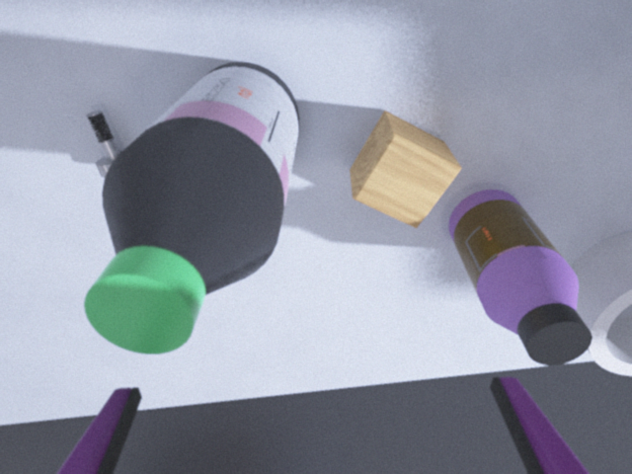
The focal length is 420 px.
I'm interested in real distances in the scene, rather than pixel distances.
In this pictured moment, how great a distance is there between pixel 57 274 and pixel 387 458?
5.211ft

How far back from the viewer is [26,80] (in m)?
0.26

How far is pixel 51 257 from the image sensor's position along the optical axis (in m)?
0.33

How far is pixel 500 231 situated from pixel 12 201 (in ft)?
1.09

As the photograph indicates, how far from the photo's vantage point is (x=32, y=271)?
0.34 m

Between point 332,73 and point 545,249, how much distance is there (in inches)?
6.16

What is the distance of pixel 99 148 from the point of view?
0.28 meters

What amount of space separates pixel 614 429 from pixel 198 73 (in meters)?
1.82

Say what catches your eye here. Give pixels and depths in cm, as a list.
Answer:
- cube (402, 170): 23.7 cm
- bolt (104, 140): 26.1 cm
- bottle (194, 206): 13.4 cm

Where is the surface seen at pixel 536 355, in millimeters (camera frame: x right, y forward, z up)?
(109, 210, -59)

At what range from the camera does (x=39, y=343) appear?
1.261ft

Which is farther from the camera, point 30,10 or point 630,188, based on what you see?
point 630,188

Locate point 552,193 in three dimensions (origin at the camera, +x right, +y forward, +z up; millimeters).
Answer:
(162, 291, 30)

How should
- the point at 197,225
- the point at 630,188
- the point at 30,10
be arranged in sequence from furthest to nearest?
the point at 630,188
the point at 30,10
the point at 197,225

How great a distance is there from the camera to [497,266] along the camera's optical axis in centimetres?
23.2

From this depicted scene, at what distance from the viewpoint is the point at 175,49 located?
0.812 feet

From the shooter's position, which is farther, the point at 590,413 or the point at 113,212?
the point at 590,413

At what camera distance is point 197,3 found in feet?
0.77
